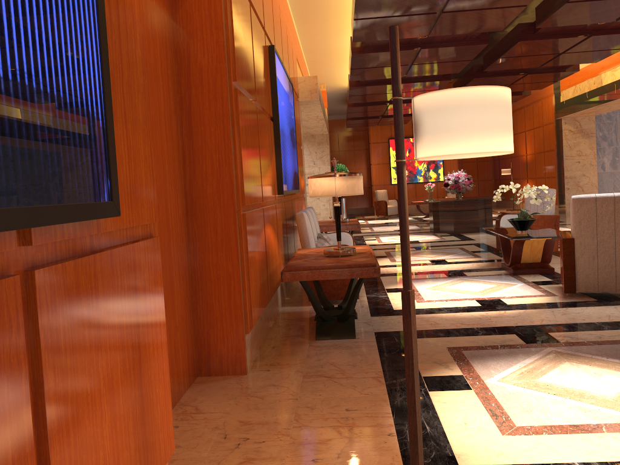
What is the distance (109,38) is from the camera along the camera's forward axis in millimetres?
1526

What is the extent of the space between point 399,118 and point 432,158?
23 cm

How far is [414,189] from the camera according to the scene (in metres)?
20.2

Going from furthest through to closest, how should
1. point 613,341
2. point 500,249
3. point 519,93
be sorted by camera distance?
point 519,93
point 500,249
point 613,341

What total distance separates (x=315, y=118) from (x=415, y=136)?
10487 millimetres

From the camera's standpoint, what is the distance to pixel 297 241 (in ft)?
23.4

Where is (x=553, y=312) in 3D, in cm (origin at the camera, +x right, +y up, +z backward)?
(206, -86, -454)

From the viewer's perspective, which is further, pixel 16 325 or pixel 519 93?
pixel 519 93

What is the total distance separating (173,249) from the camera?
3144mm

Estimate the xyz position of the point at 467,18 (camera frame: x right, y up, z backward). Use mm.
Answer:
(2076, 2535, -7062)

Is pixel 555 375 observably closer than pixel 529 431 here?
No

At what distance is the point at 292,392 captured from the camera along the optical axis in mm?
3106

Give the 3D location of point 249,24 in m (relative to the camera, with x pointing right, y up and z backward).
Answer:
(-0.46, 1.42, -4.09)

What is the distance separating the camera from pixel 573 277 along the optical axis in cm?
501

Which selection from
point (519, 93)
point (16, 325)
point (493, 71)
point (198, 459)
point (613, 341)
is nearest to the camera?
point (16, 325)

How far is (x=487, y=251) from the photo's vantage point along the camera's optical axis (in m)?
8.56

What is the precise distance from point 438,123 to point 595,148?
15702 millimetres

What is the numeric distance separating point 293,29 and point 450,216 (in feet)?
17.9

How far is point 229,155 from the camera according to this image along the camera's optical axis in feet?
11.2

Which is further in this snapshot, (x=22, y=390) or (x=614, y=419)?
(x=614, y=419)

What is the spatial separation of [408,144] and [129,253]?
62.8ft

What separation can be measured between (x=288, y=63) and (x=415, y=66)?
340 centimetres

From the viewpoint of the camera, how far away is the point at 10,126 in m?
0.96
